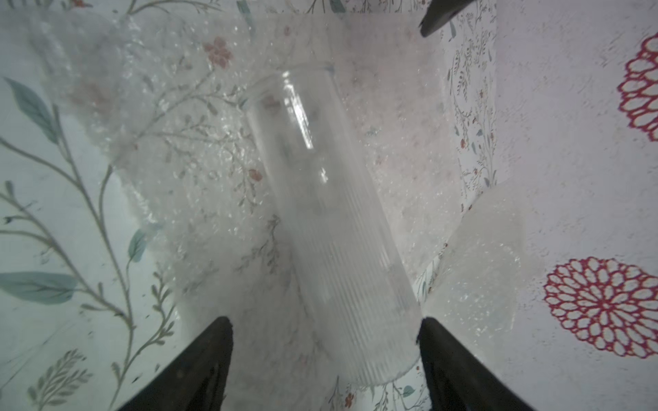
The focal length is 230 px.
Cam-frame end effector up/down to face the wrap seen at (178, 142):
Up
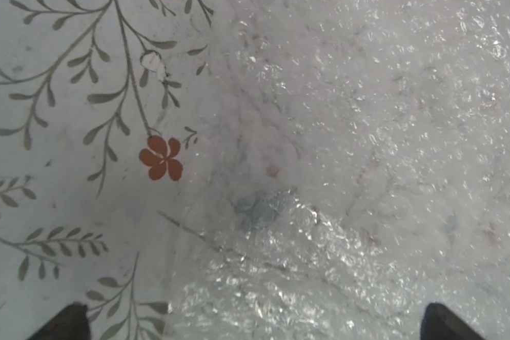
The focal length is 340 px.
Cam-frame end effector up/down to face the bubble wrap seen at (328, 328):
Down
